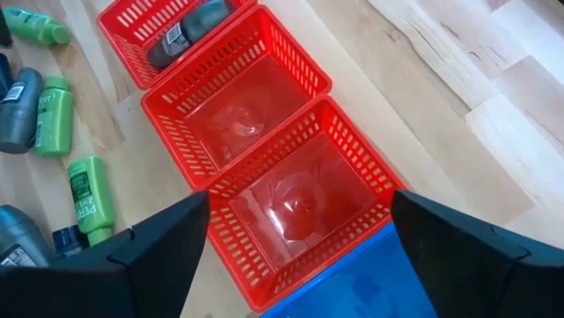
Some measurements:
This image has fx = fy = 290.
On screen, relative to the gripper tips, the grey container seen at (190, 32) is higher.
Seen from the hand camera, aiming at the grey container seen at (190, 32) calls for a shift up.
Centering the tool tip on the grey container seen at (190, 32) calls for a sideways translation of 11.0 cm left.
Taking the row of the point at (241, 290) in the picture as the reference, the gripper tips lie above it.
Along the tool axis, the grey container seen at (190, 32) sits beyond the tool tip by 24.6 cm.
